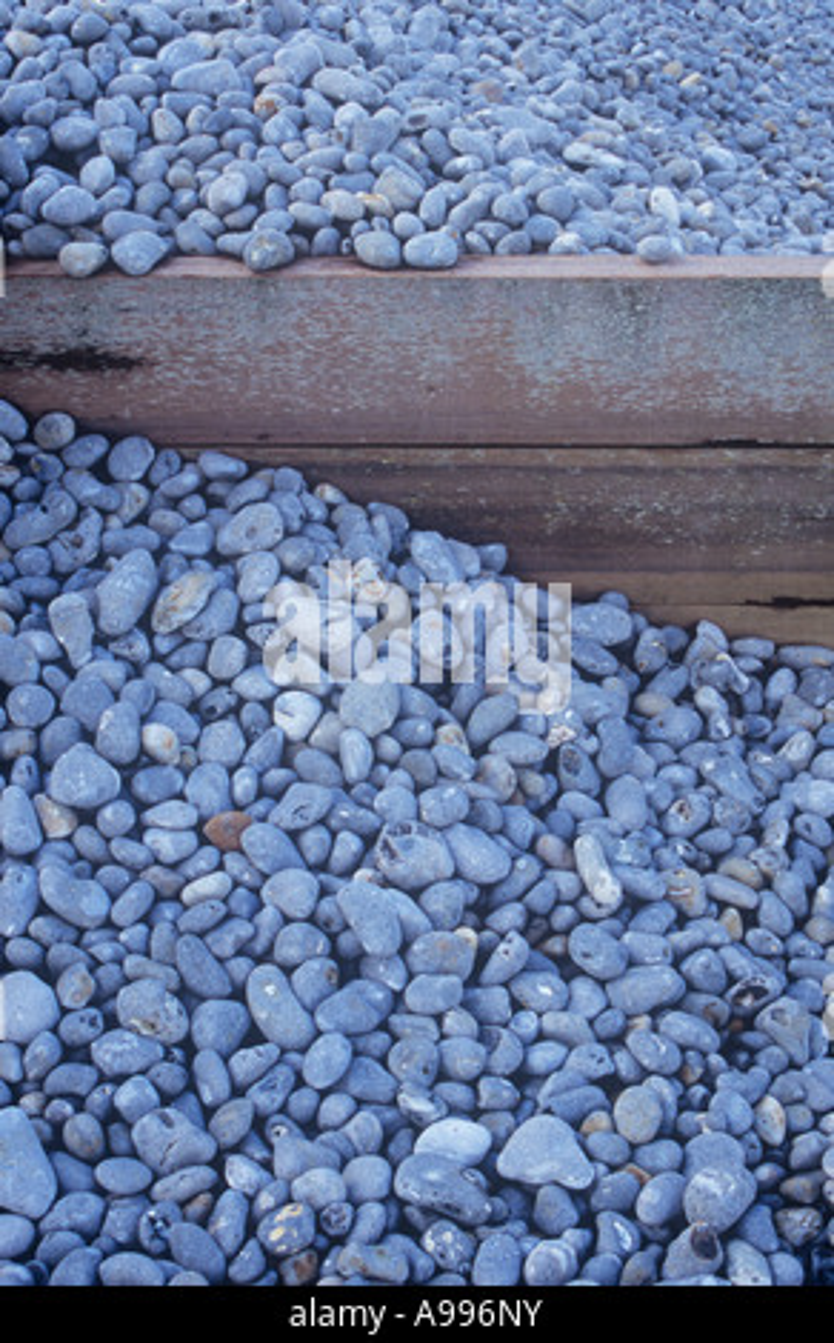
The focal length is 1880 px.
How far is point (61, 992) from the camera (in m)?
1.699
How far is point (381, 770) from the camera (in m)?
1.902
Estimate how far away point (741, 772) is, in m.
2.071
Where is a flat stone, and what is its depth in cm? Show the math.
Position in the image: (544, 1155)
Opposite edges: (504, 1147), (592, 1167)
Size in pixels = sqrt((592 - 504)^2 + (1167 - 1147)^2) = 90 px
True size: about 8.0 cm
Distance = focal length * true size / size in pixels = 1880 * 8.0 / 90 = 167.1 cm
